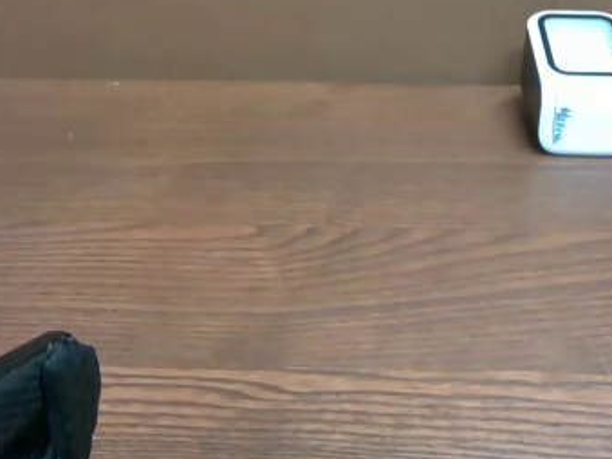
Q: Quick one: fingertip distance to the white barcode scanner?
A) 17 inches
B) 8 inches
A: A
